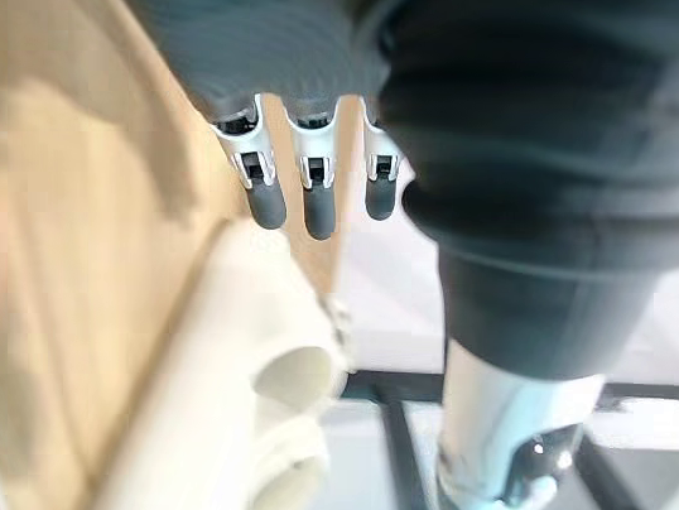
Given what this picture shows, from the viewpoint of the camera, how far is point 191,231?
149 millimetres

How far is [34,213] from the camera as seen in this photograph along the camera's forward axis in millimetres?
81

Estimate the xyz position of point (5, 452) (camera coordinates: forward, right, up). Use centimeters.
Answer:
(7.9, -7.2, -4.2)

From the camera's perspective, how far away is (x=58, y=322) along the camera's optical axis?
9.0 cm

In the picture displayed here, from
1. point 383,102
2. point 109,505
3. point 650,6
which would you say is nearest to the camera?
point 650,6

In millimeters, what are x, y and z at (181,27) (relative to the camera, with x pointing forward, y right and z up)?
(63, -25, 36)

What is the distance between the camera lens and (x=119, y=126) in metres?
0.10

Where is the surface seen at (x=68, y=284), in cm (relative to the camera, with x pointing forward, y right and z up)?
(9.2, -6.5, -0.7)

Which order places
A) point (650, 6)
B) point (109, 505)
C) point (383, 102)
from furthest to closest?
point (109, 505), point (383, 102), point (650, 6)

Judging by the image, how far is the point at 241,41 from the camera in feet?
0.22

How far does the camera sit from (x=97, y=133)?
0.10 meters

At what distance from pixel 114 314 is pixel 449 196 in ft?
0.33

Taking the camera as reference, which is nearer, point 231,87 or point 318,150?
point 231,87

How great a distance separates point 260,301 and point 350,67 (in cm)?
12.5

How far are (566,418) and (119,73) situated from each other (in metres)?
0.12

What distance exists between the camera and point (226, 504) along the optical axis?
12.4 centimetres

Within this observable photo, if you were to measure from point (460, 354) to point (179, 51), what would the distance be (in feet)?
0.23

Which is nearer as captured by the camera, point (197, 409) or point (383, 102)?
point (383, 102)

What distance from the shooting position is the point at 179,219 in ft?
0.46

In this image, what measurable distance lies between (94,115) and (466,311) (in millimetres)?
95

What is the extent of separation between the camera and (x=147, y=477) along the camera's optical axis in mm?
103

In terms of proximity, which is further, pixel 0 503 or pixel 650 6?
pixel 0 503

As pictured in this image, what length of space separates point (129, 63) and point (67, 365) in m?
0.08
